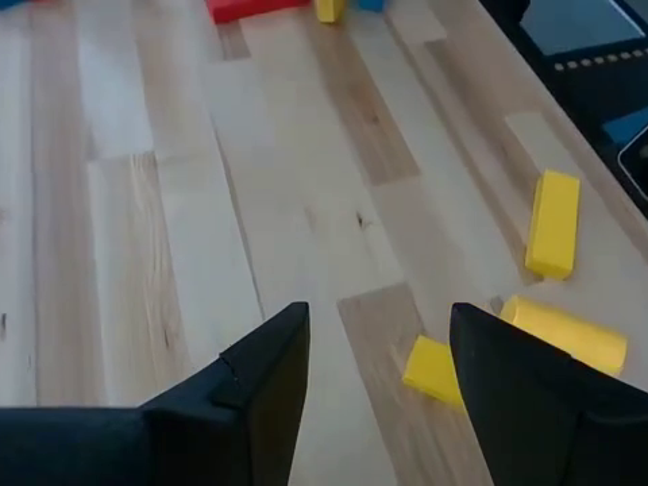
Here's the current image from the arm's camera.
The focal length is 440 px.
### How far back from the lens is the spot at [493, 172]? Reply in plain English.
That's 31.3 cm.

### camera to the spot at [127, 290] distance pls
Reply in plain English.
Approximately 26.0 cm.

### What depth does the camera see the spot at [285, 215] at? Reply in plain English.
Roughly 28.9 cm from the viewpoint.

